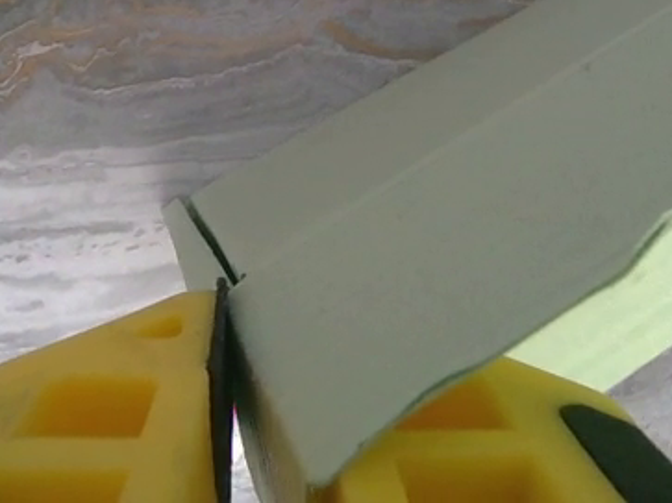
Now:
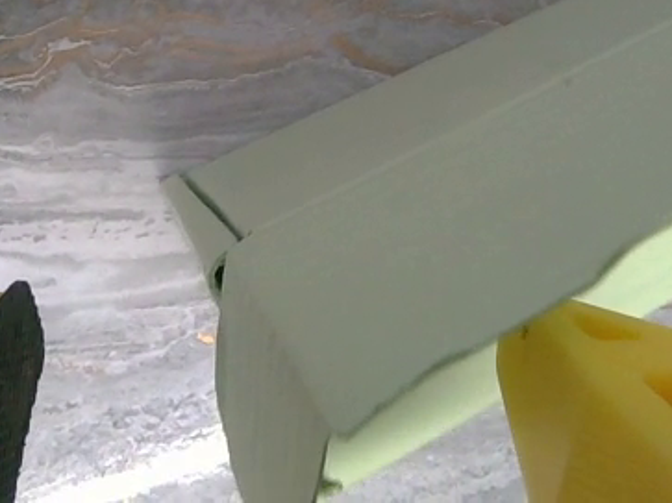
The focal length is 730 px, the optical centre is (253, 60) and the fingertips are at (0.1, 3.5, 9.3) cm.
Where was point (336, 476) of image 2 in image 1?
out of view
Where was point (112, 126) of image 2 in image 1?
[92, 133]
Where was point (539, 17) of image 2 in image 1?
out of view
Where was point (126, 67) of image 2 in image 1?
[103, 69]
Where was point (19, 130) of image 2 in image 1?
out of view
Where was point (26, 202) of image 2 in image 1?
[5, 221]
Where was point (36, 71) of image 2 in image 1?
[6, 79]
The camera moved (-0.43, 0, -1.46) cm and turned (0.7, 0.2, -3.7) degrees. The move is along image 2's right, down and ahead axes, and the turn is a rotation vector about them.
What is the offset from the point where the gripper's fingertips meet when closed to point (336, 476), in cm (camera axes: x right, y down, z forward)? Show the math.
Same point in image 1: out of view, so can't triangulate
Depth ≈ 8.7 cm
Right of the camera = (x − centre x) × depth / focal length = (336 − 253) × 8.7 / 730 = 1.0 cm
Down from the camera = (y − centre y) × depth / focal length = (476 − 60) × 8.7 / 730 = 5.0 cm
From the fingertips = (right, down, depth) − fingertips = (1.0, 5.0, 8.7) − (0.1, 3.5, 9.3) = (0.9, 1.5, -0.6) cm
Between the fingers? maybe
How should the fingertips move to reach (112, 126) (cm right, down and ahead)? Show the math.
Same point in image 1: (92, 133)
Lens distortion: small
With the camera's turn undone = (92, 133) rotated by (-0.7, -0.2, 3.7) degrees = (84, 131)
Shift in x = 84 − 112 = -28 px
Pixels from centre = 84 − 253 = -169 px
Depth = (focal length × move right − pixels from centre × move ahead) / shift = (730 × (-0.43) − (-169) × (-1.46)) / (-28) = (-313.9 − 246.74) / (-28) = -560.64 / (-28) = 20.0 cm
Right of the camera = (x − centre x) × depth / focal length = (112 − 253) × 20.0 / 730 = -3.9 cm
Down from the camera = (y − centre y) × depth / focal length = (126 − 60) × 20.0 / 730 = 1.8 cm
From the fingertips = (right, down, depth) − fingertips = (-3.9, 1.8, 20.0) − (0.1, 3.5, 9.3) = (-4.0, -1.7, 10.7) cm
Between the fingers? no
